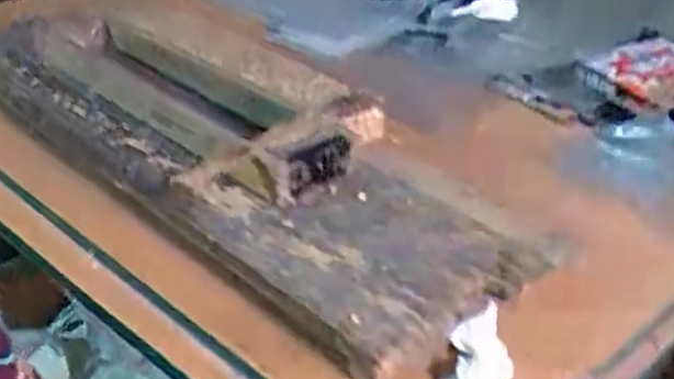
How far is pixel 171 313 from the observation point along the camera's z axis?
58.9cm

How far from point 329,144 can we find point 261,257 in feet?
0.436

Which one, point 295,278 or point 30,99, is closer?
point 295,278

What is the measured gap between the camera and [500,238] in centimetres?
63.6

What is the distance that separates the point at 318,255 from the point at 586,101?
0.490 meters

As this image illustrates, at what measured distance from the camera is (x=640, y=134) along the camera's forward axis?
2.724 ft

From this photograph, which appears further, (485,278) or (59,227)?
(59,227)

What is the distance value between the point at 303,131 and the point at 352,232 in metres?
0.095

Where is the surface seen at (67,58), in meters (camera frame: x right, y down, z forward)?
(-0.285, -0.138, 0.856)

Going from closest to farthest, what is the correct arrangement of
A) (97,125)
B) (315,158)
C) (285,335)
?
(285,335)
(315,158)
(97,125)

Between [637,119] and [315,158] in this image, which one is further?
[637,119]

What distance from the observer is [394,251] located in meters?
0.605

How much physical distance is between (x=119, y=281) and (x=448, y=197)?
0.275 metres

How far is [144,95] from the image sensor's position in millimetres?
780

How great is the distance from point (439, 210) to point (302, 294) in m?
0.172

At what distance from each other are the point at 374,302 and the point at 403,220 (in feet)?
0.407

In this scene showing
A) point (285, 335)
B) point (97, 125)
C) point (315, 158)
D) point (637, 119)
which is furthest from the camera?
point (637, 119)

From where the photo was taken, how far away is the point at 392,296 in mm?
538

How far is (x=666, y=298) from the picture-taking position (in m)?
0.632

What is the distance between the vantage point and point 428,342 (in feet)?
1.741

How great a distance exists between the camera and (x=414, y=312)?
1.735 feet

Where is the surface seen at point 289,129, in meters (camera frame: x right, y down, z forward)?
(-0.039, -0.049, 0.661)

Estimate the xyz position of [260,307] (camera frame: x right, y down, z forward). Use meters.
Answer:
(-0.054, 0.082, 0.565)
